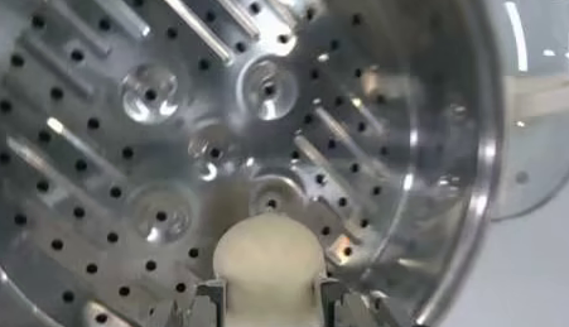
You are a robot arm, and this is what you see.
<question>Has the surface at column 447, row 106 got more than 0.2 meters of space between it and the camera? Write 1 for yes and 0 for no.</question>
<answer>1</answer>
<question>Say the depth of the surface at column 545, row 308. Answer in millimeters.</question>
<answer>I'd estimate 600 millimeters.</answer>
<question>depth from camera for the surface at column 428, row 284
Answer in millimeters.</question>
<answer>Estimated at 262 millimeters.</answer>
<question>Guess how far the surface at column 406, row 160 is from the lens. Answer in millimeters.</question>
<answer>It's roughly 280 millimeters from the lens.</answer>
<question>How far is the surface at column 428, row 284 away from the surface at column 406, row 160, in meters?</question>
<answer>0.080 meters or so.</answer>
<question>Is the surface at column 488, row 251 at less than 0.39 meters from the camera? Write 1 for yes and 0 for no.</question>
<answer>0</answer>
